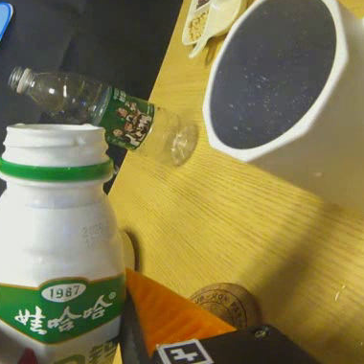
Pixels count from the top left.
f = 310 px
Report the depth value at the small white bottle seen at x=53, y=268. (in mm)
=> Approximately 90 mm.
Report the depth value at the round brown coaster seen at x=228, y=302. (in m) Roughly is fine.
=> Maybe 0.23 m.
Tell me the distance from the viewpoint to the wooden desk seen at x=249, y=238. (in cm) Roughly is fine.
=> Its depth is about 25 cm.
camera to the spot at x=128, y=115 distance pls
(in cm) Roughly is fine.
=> About 33 cm.
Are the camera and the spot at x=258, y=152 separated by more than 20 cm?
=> nope
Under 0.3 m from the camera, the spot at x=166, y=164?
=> nope
